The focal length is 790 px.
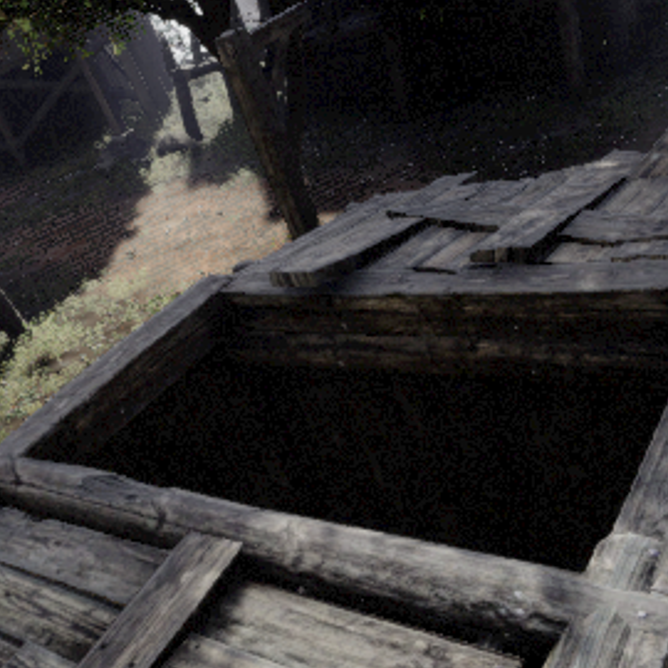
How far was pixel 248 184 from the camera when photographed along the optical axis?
20.3 metres

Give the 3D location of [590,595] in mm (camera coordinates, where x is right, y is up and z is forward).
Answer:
(1040, -1063, 3091)

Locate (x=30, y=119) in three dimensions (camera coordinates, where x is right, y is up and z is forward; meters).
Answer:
(-9.99, 6.94, 27.27)

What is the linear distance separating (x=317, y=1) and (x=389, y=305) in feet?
62.9

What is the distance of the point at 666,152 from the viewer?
7.09 metres

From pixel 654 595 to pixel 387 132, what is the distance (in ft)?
60.2

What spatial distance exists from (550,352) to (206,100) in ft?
83.6

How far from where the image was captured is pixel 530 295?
530 cm

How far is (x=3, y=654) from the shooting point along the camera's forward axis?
4178mm

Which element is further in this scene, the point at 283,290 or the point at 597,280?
the point at 283,290

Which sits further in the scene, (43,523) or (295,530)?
(43,523)

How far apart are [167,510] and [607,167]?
5.33 meters

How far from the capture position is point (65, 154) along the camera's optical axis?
27.7 m

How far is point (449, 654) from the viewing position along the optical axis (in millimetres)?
3243

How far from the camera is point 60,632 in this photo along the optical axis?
4.18 m

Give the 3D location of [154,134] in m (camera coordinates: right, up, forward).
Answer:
(-5.82, 6.38, 26.81)

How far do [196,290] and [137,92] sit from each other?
21752 mm

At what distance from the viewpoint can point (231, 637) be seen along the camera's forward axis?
12.3 ft

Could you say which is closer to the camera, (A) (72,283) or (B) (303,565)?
(B) (303,565)

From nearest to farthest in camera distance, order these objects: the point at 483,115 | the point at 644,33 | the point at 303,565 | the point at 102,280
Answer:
the point at 303,565
the point at 102,280
the point at 483,115
the point at 644,33

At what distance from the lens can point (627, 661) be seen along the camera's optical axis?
2823 mm

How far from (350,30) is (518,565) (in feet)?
62.3

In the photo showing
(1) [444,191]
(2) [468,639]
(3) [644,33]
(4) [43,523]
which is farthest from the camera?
(3) [644,33]
